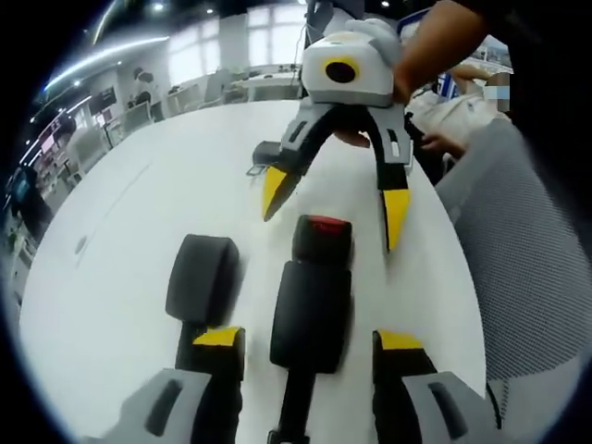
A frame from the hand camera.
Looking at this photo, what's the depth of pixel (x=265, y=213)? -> 17.6 cm
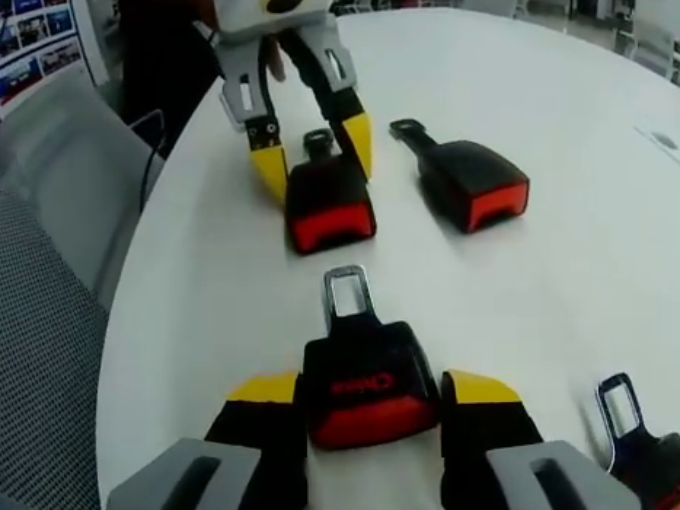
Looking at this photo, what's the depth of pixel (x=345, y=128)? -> 20.7 cm
